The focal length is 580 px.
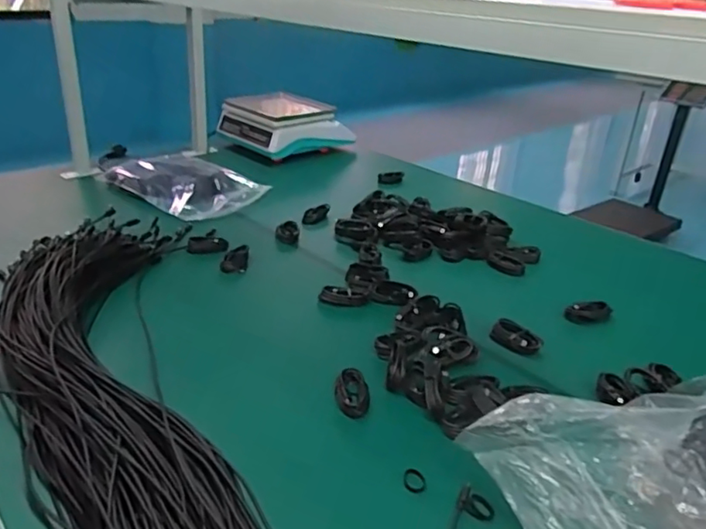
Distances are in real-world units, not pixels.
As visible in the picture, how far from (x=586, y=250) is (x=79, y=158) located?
44.27 inches

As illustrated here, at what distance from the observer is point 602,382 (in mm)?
763

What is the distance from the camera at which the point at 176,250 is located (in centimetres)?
102.6

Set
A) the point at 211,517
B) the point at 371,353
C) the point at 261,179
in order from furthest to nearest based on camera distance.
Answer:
1. the point at 261,179
2. the point at 371,353
3. the point at 211,517

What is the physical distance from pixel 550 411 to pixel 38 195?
1.107 metres

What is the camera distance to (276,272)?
1.011 m

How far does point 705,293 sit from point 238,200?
86.7 centimetres

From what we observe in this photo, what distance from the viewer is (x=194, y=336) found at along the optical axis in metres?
0.832

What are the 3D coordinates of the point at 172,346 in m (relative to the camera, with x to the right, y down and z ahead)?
(-0.252, 0.114, 0.805)

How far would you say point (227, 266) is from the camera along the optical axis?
99.9cm

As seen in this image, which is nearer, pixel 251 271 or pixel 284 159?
pixel 251 271

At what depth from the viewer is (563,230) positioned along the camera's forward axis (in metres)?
1.142

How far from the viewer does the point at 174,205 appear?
3.896 feet

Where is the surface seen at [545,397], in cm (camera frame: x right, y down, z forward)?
(18.3, 12.7, 56.1)

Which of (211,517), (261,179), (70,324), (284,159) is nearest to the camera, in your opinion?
(211,517)

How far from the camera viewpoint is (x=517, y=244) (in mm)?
1132

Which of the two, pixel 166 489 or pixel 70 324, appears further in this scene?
pixel 70 324

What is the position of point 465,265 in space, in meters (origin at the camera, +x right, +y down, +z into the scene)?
(0.205, 0.002, 1.074)

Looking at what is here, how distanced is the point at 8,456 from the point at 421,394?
0.471m

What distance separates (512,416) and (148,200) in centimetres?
90.6

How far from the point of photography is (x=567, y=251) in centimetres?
108.1

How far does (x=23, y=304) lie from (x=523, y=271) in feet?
2.623

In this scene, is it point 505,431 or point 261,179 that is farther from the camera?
point 261,179
